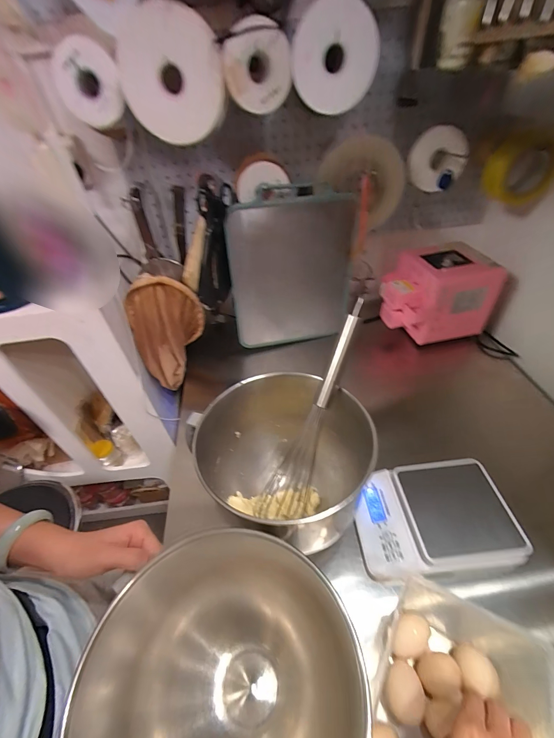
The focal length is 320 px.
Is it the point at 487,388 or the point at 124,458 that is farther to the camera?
the point at 124,458

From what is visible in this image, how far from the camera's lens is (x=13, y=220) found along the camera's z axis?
64.3 centimetres

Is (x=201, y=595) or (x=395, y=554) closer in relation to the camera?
(x=201, y=595)

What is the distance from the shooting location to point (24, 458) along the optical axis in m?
1.04

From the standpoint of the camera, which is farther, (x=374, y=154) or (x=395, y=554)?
(x=374, y=154)

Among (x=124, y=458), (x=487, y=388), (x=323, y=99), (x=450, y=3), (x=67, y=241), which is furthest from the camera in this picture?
(x=124, y=458)

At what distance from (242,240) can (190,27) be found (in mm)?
314

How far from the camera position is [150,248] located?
2.587 ft

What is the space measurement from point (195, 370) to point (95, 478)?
0.62 metres

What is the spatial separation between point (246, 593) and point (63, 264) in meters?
0.77

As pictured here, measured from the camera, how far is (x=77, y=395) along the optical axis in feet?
3.63

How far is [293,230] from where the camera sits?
2.297 feet

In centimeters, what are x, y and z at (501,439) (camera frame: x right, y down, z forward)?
(57.3, 18.5, 80.0)

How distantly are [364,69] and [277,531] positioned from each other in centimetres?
66.3

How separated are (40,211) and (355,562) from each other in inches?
35.12

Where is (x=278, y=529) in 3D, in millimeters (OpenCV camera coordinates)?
(2, 167, 314)

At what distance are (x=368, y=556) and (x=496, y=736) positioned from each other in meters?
0.23

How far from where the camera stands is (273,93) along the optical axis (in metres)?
0.55

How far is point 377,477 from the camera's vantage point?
540 mm

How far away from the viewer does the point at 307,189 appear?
25.37 inches

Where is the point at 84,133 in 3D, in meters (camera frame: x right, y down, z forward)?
(-0.421, -0.509, 0.722)

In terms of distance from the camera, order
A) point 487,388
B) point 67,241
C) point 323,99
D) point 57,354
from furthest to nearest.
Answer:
1. point 57,354
2. point 487,388
3. point 67,241
4. point 323,99

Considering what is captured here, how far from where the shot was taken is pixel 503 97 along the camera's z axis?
1.871ft
